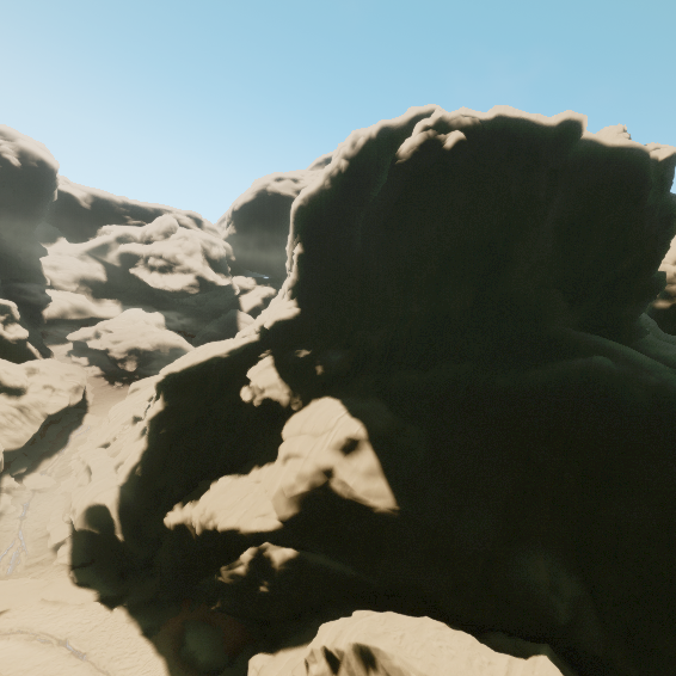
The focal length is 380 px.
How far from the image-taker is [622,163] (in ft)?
106

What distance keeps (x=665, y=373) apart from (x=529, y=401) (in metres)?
10.3

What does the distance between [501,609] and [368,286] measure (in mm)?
25080

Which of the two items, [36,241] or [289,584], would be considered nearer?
[289,584]

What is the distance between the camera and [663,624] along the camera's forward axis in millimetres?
20755

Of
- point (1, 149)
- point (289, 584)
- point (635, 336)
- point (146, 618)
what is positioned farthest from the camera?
point (1, 149)

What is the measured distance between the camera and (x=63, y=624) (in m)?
26.8

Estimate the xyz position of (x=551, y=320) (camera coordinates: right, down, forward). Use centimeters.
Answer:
(1751, -146, 3172)

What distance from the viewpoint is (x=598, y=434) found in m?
26.5

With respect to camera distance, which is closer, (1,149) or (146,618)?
(146,618)

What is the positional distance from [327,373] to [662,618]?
24224 mm

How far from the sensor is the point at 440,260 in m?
31.6

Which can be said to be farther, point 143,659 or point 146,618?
point 146,618

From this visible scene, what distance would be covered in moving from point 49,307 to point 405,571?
78.3 m

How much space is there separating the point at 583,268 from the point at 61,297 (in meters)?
87.1

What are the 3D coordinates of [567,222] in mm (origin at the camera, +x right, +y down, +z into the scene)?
(19995, -10066, 33470)

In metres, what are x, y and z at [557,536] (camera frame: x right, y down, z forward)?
(14.06, 12.73, 25.02)

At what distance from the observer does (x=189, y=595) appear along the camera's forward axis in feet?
97.1

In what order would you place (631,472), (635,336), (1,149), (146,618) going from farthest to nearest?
(1,149), (635,336), (146,618), (631,472)

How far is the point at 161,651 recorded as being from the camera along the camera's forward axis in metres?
26.6

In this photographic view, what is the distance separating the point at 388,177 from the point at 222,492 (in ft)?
87.3

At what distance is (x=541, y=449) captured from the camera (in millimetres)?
27491

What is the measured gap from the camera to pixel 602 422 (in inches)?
1050
